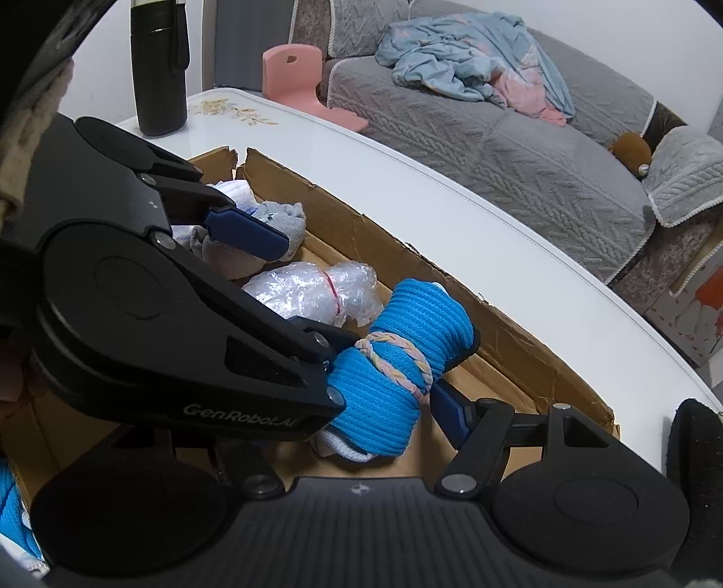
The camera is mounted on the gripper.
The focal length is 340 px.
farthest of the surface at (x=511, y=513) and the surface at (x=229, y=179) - The surface at (x=229, y=179).
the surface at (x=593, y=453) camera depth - 58 millimetres.
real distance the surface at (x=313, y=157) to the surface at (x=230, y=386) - 313 millimetres.
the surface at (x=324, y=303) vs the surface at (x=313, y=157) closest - The surface at (x=324, y=303).
